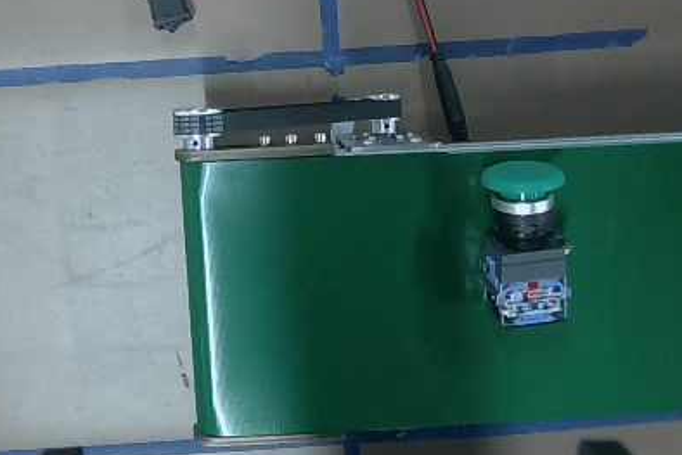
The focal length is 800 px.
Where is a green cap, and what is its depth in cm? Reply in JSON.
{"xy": [521, 180], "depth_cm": 38.9}
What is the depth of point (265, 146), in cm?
41.5
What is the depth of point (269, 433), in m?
0.430
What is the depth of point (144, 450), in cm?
51.1
